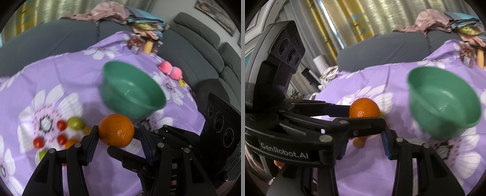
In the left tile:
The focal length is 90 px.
For pixel (153, 26) versus the green bowl near (132, 90), closer to the camera is the green bowl near (132, 90).
Pixel (186, 111) sits sixteen inches from the camera.
The photo places the green fruit near (75, 123) at a depth of eight inches.
The pink soft toy near (171, 70) appears at a camera distance of twenty-one inches.
The depth of the jar near (148, 45) is twenty-four inches.
Judging by eye, pixel (177, 121) is twelve inches from the camera.
Of pixel (48, 117) and pixel (58, 92), the one farther from the camera is pixel (58, 92).
